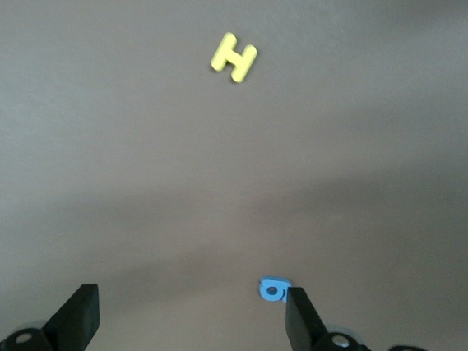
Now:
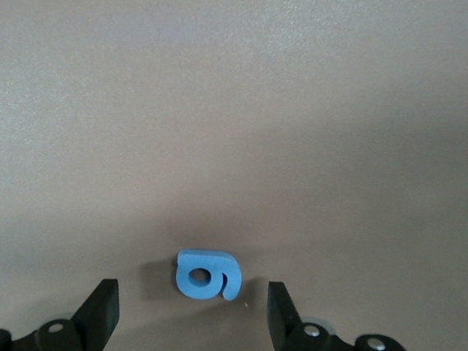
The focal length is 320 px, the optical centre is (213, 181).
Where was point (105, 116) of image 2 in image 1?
[232, 214]
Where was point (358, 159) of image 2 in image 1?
[353, 238]
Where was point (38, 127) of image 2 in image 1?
[199, 217]
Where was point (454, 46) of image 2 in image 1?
[403, 188]
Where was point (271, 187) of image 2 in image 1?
[309, 249]
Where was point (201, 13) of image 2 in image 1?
[282, 170]
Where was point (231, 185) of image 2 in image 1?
[290, 247]
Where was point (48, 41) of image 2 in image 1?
[209, 180]
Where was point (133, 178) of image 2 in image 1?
[243, 243]
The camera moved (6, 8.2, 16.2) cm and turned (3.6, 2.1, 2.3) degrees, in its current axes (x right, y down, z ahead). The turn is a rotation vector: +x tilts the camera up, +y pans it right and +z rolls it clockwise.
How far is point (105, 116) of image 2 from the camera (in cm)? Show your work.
In image 1: (232, 214)
Lens distortion: small
Without the rotation = (232, 214) rotated by (-3.6, -2.1, -2.3) degrees = (222, 234)
Shift in y = 234 − 116 = 118 px
Pixels from centre = 234 − 181 = 53 px
Depth = (focal length × move down − pixels from centre × move ahead) ÷ shift = (320 × 8.2 − 53 × 16.2) ÷ 118 = (2624 − 858.6) ÷ 118 = 1765.4 ÷ 118 = 15.0 cm
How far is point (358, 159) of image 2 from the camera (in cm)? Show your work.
In image 1: (353, 238)
Lens distortion: small
Without the rotation = (353, 238) rotated by (-3.6, -2.1, -2.3) degrees = (343, 253)
Shift in y = 253 − 159 = 94 px
Pixels from centre = 253 − 181 = 72 px
Depth = (focal length × move down − pixels from centre × move ahead) ÷ shift = (320 × 8.2 − 72 × 16.2) ÷ 94 = (2624 − 1166.4) ÷ 94 = 1457.6 ÷ 94 = 15.5 cm
